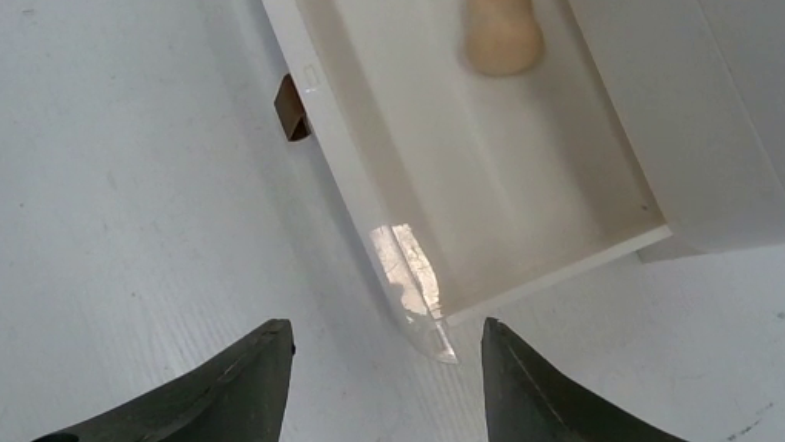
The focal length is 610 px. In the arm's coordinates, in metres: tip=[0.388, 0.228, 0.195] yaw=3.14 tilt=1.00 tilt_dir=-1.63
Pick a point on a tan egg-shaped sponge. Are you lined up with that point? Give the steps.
Tan egg-shaped sponge: at (505, 37)
Spot straight below the gripper: (372, 336)
Gap right in the image ≈ 0.061 m
Gap up in the image ≈ 0.144 m
Image right, in the arm's axes = (cos(yaw), sin(yaw)) = (cos(3.14), sin(3.14)) = (-1.000, 0.002)
Image up, in the arm's axes = (-sin(yaw), cos(yaw)) = (-0.002, -1.000)
Move = gap right × image right + gap up × image up = 0.061 × (-1.000, 0.002) + 0.144 × (-0.002, -1.000) = (-0.061, -0.144) m
Target = tip + move = (0.388, 0.228) + (-0.061, -0.144) = (0.327, 0.084) m
Length of the move = √((-0.061)² + (-0.144)²) = 0.156 m
Lined up (within 0.02 m)? 0.156 ≥ 0.02, so no
